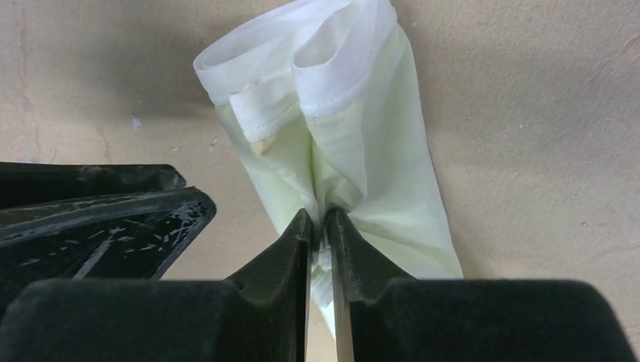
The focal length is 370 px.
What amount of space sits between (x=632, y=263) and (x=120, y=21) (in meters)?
0.266

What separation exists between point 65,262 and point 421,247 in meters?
0.147

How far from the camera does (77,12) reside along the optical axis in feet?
0.516

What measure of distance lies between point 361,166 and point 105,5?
4.95 inches

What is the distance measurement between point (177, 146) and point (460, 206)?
0.145m

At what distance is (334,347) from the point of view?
0.269 m

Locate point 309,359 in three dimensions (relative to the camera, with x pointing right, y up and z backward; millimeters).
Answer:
(-8, -137, -284)

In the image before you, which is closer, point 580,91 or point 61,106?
point 580,91

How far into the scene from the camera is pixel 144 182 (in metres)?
0.140

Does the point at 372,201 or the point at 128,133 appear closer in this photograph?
the point at 372,201

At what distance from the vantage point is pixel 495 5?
12.8 centimetres

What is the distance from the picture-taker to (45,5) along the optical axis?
15.8cm

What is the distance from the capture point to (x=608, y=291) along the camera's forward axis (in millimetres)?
193

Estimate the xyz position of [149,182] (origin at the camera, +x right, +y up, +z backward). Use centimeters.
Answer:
(-6.5, 0.0, -14.2)

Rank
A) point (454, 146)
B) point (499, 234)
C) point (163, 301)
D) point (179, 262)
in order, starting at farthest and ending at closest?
point (179, 262)
point (499, 234)
point (454, 146)
point (163, 301)

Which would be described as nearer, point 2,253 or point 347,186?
point 2,253

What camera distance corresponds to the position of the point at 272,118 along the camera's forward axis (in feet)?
0.437

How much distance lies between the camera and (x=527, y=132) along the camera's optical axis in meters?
0.152

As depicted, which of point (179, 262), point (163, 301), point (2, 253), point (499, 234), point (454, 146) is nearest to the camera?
point (163, 301)

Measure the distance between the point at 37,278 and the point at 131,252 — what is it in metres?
0.024

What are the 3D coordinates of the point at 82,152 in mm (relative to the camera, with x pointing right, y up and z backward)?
(-130, 16, -203)

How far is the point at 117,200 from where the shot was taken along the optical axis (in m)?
0.114

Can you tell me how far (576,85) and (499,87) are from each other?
28 mm
